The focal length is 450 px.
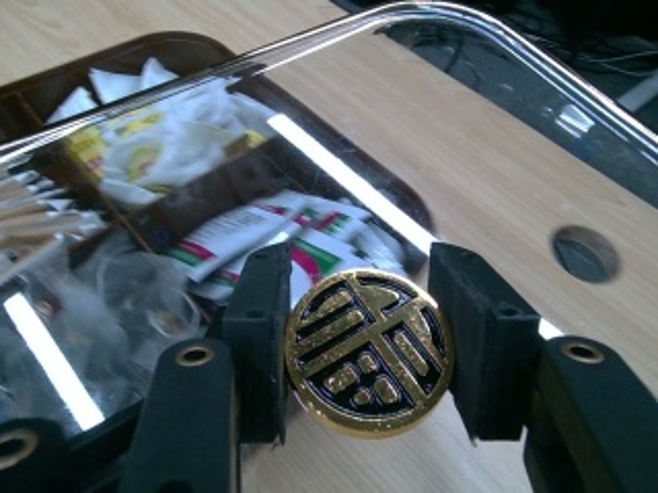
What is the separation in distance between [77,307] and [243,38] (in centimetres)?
32.4

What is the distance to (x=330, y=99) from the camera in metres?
0.386

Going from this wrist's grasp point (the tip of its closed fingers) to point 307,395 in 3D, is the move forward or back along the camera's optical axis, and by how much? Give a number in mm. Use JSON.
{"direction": "back", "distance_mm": 33}

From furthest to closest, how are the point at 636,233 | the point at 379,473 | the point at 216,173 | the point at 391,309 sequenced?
the point at 636,233 → the point at 216,173 → the point at 379,473 → the point at 391,309

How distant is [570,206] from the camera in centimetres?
34.0

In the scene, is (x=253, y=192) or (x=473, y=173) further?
(x=473, y=173)

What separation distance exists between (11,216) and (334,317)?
0.225 metres

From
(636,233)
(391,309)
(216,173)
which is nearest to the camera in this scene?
(391,309)

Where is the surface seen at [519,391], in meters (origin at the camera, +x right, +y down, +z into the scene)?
(0.031, 0.024, 0.074)

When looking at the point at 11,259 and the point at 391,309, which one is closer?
the point at 391,309

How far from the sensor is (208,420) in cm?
5.5

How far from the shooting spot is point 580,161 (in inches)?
14.58

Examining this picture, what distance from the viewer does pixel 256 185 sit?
28.4 centimetres

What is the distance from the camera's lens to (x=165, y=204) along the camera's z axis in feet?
0.804

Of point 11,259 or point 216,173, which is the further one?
point 216,173

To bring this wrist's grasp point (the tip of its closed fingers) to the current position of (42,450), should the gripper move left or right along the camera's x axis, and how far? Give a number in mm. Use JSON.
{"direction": "left", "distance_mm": 42}

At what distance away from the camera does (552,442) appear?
2.61 inches

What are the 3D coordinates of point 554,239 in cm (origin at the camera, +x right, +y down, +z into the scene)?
(16.1, -0.5, 32.1)

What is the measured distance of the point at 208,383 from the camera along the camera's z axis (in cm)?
6.1

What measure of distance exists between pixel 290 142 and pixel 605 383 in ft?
0.826

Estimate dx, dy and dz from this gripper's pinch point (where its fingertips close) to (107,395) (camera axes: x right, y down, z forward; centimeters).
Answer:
(-9.7, 5.4, 6.7)

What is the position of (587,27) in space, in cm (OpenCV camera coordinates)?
(89.0, -75.6, 154.5)

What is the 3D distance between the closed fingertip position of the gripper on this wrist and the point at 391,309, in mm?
25

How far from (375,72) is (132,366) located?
1.103 feet

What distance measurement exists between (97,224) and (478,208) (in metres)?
0.252

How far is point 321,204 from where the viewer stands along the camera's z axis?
265 millimetres

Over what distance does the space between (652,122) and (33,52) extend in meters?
1.717
